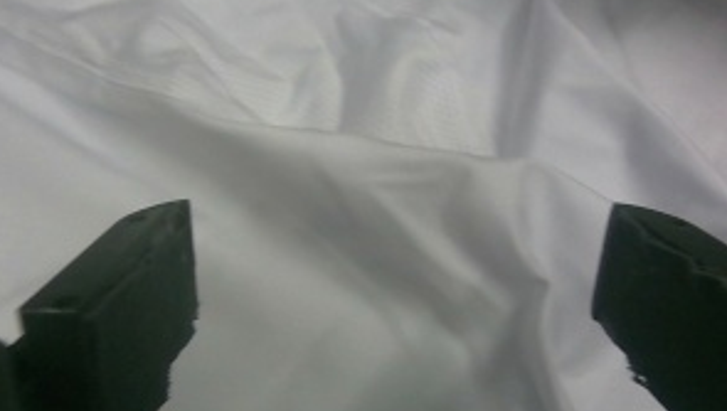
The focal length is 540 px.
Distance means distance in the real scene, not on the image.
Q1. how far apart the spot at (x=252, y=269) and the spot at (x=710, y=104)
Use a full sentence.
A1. The Euclidean distance from the spot at (x=252, y=269) to the spot at (x=710, y=104) measures 180 millimetres.

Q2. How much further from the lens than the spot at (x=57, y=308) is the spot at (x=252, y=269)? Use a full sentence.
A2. The spot at (x=252, y=269) is farther from the camera than the spot at (x=57, y=308) by 76 millimetres.

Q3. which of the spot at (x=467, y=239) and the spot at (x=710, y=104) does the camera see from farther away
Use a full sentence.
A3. In terms of distance to the camera, between the spot at (x=467, y=239) and the spot at (x=710, y=104) the larger belongs to the spot at (x=710, y=104).

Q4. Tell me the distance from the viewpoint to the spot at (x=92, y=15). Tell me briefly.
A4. The camera depth at the spot at (x=92, y=15) is 186 millimetres.

